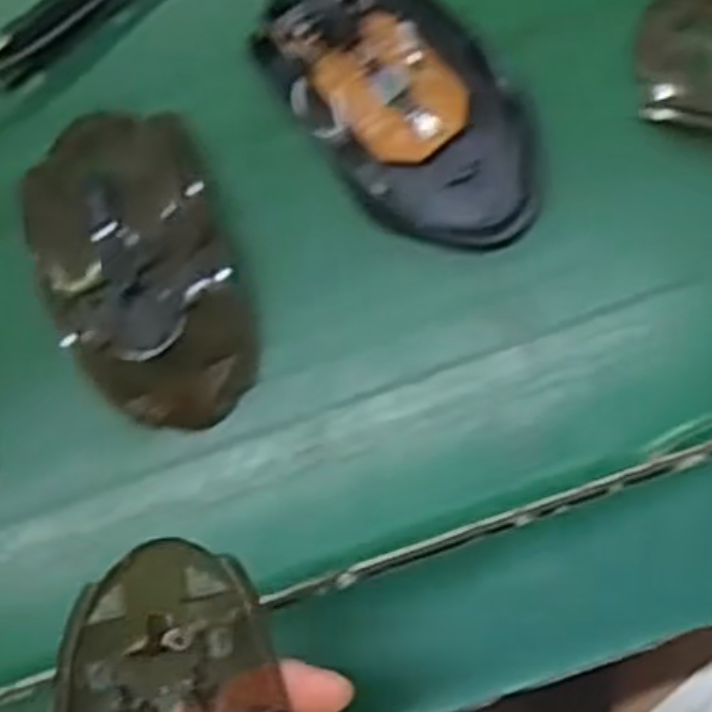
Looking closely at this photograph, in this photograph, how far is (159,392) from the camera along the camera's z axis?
0.351 m

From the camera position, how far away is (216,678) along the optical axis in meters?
0.284

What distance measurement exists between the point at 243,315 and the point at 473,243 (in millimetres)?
80

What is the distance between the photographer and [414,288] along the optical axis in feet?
1.161

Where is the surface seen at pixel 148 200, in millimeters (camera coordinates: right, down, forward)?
(-66, -50, 356)

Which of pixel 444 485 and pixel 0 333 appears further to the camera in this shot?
pixel 0 333

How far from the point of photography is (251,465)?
35.3cm

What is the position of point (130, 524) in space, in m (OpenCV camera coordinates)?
(-0.074, 0.056, 0.358)

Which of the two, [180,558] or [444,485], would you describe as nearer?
[180,558]

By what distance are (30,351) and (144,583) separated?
0.138 meters

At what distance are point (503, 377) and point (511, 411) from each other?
0.039ft

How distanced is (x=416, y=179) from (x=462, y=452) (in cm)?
9.3

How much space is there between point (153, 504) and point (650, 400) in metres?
0.169

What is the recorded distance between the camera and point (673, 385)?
1.125 ft

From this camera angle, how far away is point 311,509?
1.148ft

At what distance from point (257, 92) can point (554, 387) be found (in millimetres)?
143

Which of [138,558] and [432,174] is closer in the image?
[138,558]

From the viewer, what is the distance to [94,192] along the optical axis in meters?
0.356

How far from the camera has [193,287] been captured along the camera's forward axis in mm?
346

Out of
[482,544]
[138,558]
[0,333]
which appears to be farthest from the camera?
[0,333]

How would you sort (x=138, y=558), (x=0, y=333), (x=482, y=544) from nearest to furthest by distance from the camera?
1. (x=138, y=558)
2. (x=482, y=544)
3. (x=0, y=333)

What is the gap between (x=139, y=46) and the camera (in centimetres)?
40.1

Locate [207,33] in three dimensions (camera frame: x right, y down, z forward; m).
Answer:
(-0.051, -0.112, 0.386)
